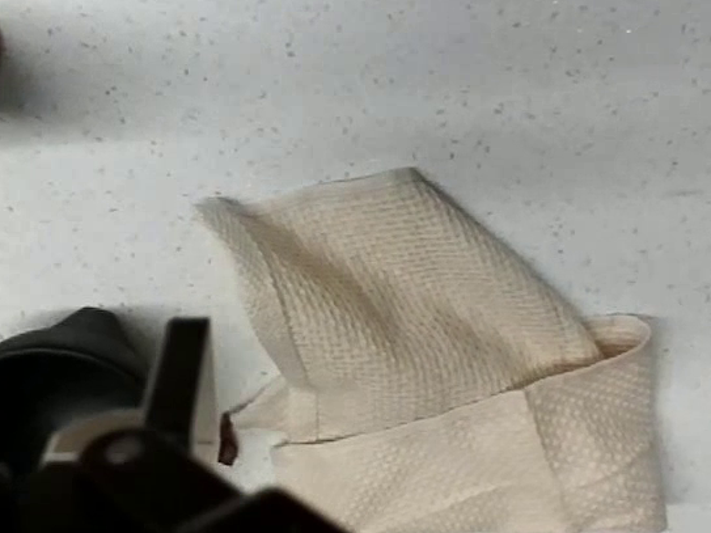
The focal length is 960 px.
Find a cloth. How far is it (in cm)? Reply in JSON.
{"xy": [458, 401], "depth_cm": 49.4}
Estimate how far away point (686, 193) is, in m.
0.457
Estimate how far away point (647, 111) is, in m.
0.438
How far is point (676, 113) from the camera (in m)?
0.439
